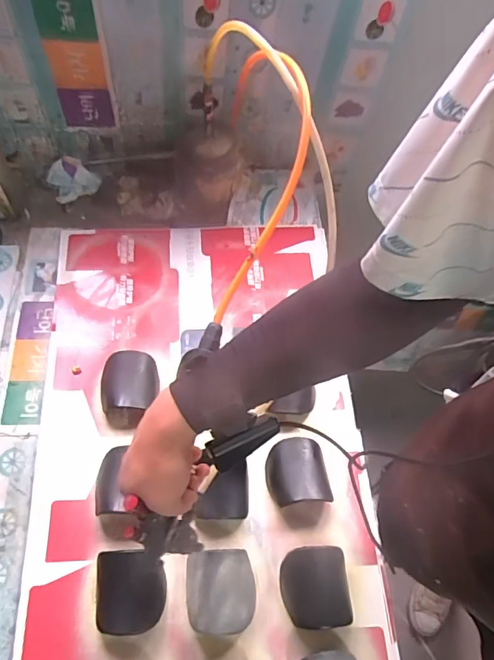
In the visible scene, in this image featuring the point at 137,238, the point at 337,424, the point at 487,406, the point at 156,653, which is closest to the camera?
the point at 487,406

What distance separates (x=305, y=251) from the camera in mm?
871

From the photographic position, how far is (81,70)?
0.82 m

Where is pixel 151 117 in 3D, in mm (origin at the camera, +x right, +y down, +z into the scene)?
(-181, -390, 899)

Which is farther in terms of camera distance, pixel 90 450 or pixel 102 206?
pixel 102 206

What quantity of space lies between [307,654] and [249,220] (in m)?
0.73

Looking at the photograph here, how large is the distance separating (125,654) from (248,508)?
0.23m

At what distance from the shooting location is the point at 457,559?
47.8 cm

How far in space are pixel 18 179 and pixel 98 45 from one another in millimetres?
312

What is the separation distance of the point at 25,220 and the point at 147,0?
0.42 m

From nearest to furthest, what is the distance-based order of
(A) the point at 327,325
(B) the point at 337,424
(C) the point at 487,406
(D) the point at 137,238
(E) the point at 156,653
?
(A) the point at 327,325 < (C) the point at 487,406 < (E) the point at 156,653 < (B) the point at 337,424 < (D) the point at 137,238

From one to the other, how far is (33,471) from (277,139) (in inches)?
29.83

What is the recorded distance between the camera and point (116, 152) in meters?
0.94

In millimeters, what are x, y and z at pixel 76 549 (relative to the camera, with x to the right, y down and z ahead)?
(-226, 292, 574)

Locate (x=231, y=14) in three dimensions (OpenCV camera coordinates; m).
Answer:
(-0.026, -0.477, 0.759)

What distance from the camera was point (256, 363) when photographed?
0.41 meters

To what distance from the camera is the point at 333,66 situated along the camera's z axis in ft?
2.72

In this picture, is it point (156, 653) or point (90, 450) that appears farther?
point (90, 450)

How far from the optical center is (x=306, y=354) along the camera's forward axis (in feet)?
1.34

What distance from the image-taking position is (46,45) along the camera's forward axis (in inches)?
30.94

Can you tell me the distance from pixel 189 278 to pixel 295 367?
0.46m

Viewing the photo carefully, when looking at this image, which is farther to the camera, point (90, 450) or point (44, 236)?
point (44, 236)

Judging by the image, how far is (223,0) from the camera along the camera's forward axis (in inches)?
29.20
